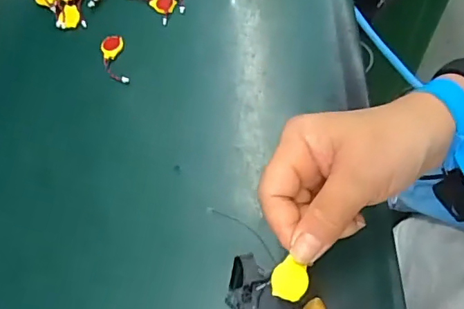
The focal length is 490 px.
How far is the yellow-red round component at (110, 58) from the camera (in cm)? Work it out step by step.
Edges: (111, 35), (116, 82)
Real size ≈ 4.2 cm
Size in pixels = sqrt((116 - 111)^2 + (82 - 35)^2) = 47 px
Distance from the camera = focal length * real size / size in pixels = 490 * 4.2 / 47 = 43.8 cm
